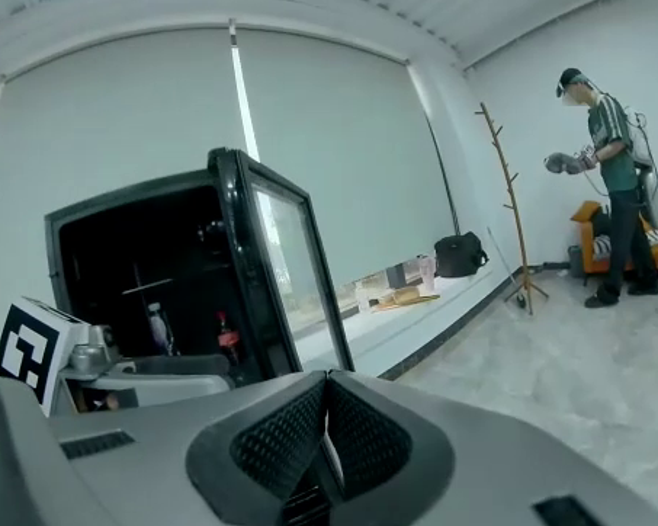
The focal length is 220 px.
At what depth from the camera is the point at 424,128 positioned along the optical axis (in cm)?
177.0

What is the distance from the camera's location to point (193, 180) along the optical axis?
1.111 ft

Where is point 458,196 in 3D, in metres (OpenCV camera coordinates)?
(1.221, -0.622, 1.844)

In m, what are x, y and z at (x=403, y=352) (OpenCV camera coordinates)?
(0.434, 0.527, 1.204)

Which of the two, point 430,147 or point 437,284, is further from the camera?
point 430,147

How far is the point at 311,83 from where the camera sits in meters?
1.240

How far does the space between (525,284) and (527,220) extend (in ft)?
3.592

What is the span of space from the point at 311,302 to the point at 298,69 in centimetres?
156.3

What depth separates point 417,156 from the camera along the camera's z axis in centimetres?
168.5

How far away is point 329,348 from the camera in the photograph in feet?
2.153

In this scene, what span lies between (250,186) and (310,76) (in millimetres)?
1479

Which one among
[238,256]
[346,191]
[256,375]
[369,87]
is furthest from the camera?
[369,87]

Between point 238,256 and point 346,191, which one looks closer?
point 238,256

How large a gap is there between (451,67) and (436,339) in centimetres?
290.6

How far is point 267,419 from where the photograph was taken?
0.243ft

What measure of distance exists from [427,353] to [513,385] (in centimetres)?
57.2

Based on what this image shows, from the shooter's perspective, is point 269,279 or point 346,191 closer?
point 269,279

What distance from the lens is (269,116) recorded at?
1.110m

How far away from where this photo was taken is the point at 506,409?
0.685 metres

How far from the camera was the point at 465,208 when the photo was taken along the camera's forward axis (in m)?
1.816

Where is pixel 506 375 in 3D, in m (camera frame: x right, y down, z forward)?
(0.912, 0.586, 0.876)

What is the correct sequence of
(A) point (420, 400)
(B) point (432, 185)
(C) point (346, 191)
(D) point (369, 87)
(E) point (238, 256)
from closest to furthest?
(A) point (420, 400)
(E) point (238, 256)
(C) point (346, 191)
(D) point (369, 87)
(B) point (432, 185)

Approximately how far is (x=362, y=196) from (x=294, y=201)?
88.2 centimetres
